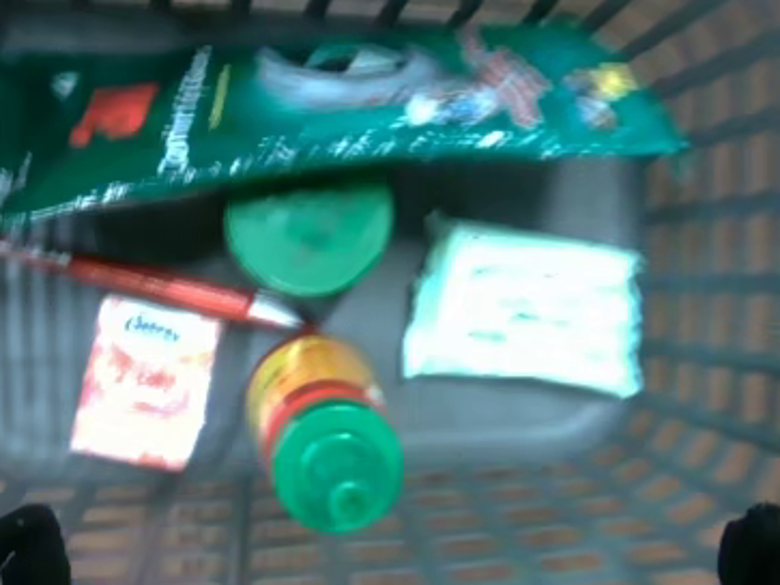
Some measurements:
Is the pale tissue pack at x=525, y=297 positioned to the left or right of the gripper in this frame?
Right
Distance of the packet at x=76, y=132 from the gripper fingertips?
0.238 m
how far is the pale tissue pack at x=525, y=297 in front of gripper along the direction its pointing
0.242 m
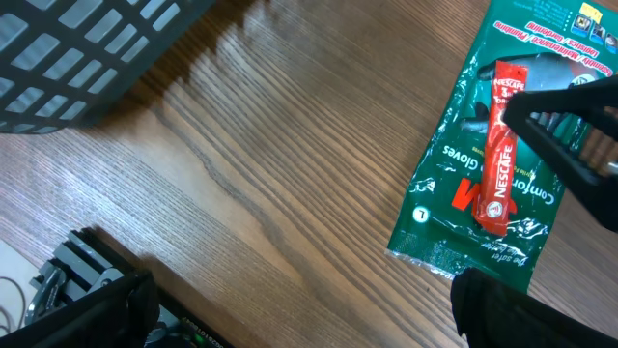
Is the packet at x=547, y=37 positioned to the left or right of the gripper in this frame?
Right
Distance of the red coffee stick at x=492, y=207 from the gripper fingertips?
0.248 m
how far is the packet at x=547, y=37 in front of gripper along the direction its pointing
0.250 m
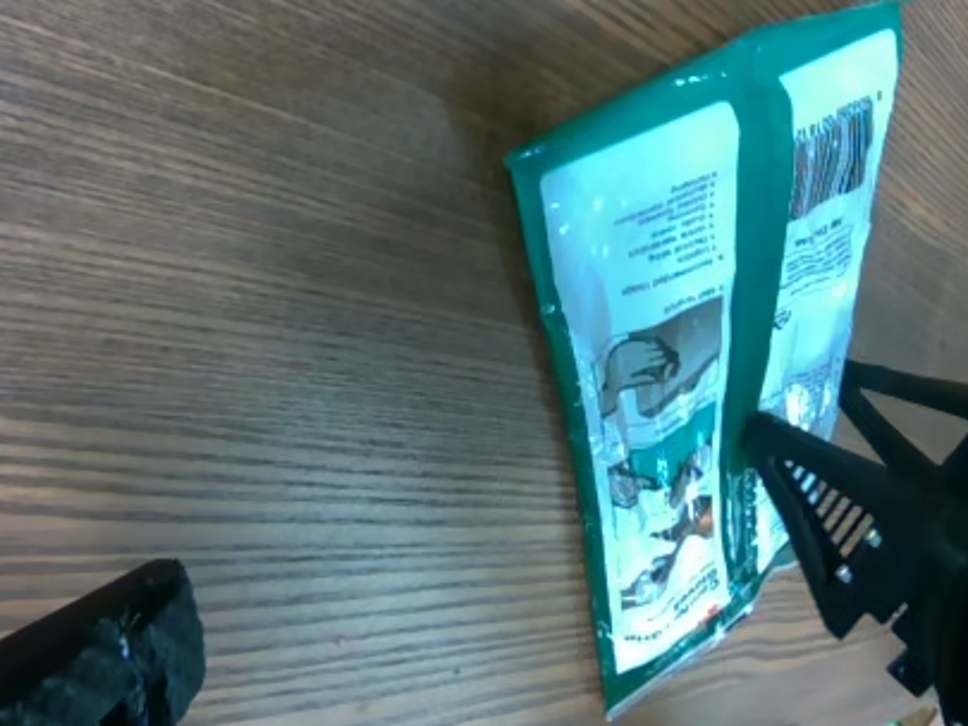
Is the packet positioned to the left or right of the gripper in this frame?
Right
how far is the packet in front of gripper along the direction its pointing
0.135 m
